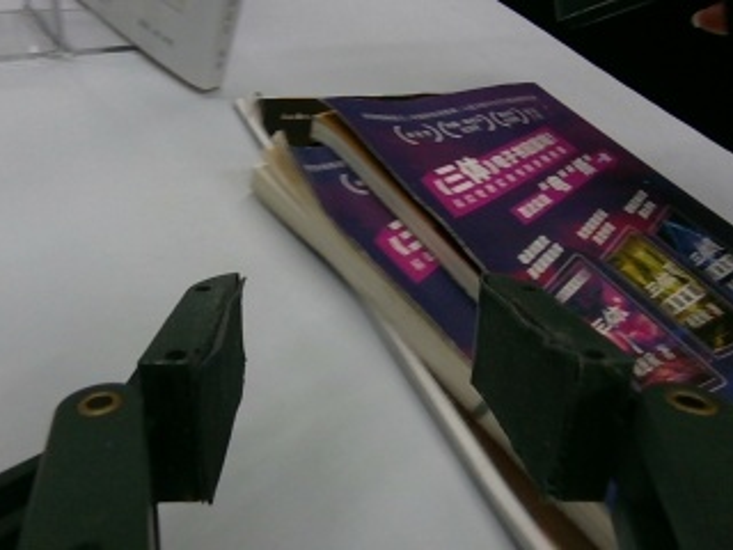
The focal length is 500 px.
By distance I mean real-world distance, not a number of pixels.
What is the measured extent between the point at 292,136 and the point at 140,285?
0.113 meters

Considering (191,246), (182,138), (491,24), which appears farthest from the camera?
(491,24)

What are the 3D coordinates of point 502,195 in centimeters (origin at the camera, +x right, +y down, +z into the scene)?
(6.2, -3.6, 23.4)

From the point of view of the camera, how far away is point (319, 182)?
203mm

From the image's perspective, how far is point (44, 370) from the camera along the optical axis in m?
0.138

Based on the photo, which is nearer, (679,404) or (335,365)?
(679,404)

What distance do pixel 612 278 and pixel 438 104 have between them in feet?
0.423

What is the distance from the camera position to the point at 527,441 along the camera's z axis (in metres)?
0.083

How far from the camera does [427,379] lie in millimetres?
170

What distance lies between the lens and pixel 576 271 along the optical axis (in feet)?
0.699

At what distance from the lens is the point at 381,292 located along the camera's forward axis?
0.179 meters

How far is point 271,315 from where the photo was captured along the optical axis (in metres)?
0.178

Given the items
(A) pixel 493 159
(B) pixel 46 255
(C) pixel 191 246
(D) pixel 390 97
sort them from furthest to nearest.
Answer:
(D) pixel 390 97, (A) pixel 493 159, (C) pixel 191 246, (B) pixel 46 255

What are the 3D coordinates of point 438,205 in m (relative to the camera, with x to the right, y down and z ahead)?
(0.029, -0.029, 0.208)

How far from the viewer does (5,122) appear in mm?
198

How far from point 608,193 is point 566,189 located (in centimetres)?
2.6

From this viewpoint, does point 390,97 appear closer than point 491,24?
Yes

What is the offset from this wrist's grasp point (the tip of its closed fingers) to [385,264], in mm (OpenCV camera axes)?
(8, -11, 70)

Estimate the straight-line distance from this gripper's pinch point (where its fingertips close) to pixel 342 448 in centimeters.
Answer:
6.1

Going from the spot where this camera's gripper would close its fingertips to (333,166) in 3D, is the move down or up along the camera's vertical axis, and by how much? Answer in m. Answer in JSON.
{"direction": "up", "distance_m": 0.055}

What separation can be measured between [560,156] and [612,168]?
0.110 feet

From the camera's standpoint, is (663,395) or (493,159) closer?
(663,395)

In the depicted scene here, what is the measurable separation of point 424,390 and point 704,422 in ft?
0.352

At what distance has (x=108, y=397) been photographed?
65 millimetres

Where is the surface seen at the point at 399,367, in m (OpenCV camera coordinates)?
(0.011, 0.033, 0.180)

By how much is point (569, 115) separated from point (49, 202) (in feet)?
0.957

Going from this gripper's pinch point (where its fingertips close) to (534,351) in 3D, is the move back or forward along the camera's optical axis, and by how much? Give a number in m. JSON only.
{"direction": "back", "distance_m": 0.033}
